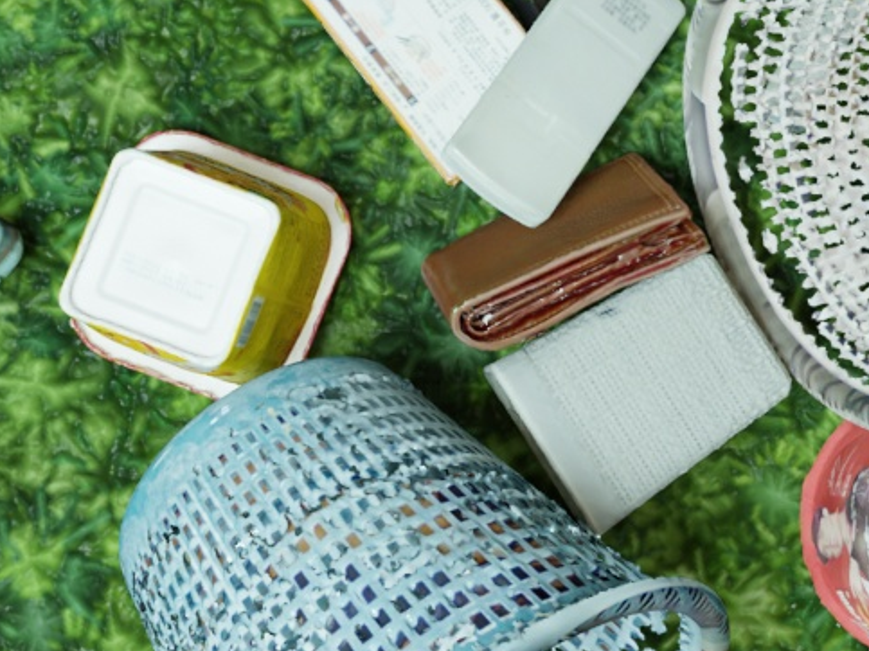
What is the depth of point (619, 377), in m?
0.725
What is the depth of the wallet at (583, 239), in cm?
76.7
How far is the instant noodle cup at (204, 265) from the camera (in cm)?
74.7
